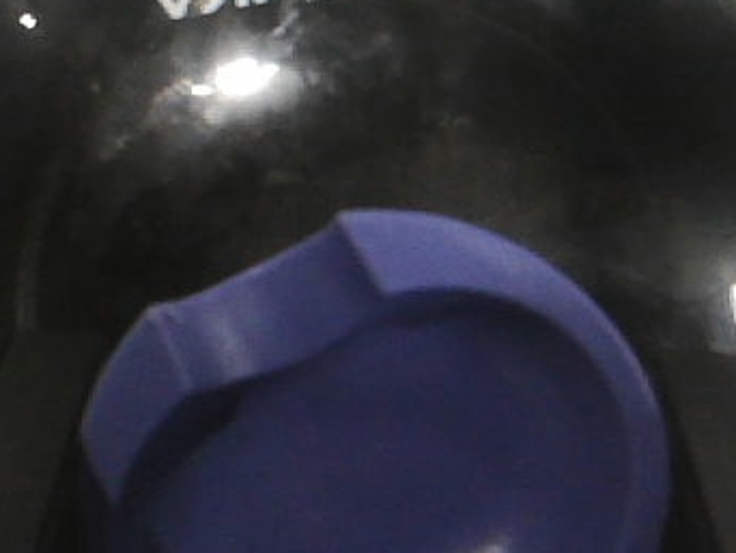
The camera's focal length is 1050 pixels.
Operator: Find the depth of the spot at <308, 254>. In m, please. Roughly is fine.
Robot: Approximately 0.10 m.
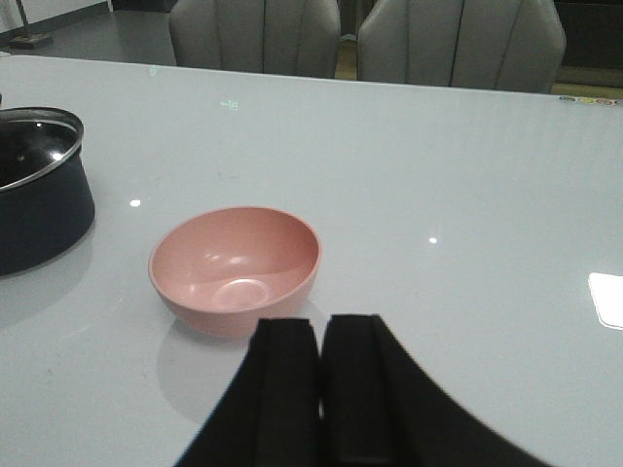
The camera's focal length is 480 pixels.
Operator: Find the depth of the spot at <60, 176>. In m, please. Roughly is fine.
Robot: Approximately 0.43 m.
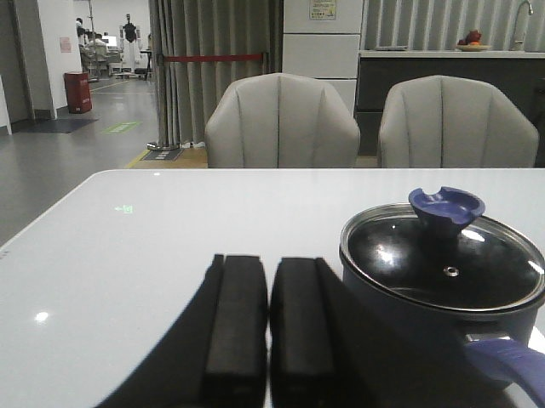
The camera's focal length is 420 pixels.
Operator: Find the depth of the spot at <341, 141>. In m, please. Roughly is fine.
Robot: Approximately 1.29 m.
